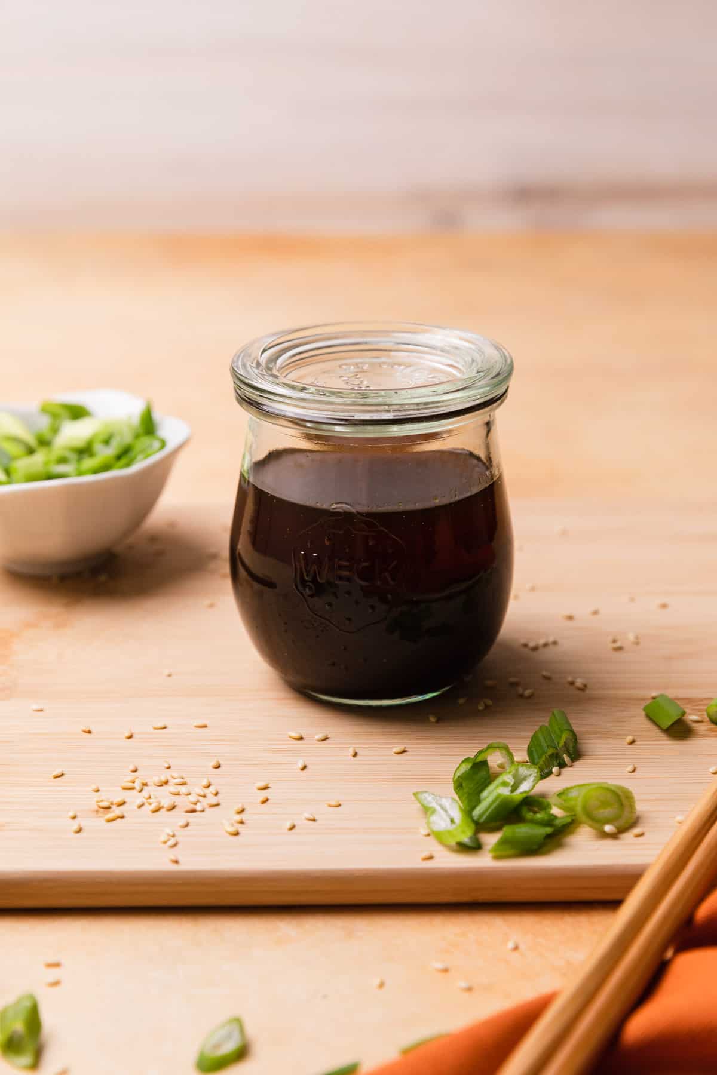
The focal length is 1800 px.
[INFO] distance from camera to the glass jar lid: 18.0 inches
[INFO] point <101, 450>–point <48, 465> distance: 0.8 inches
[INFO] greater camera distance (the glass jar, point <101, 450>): point <101, 450>
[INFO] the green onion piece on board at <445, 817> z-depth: 16.0 inches
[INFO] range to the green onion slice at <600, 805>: 16.0 inches
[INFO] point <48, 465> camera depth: 20.4 inches
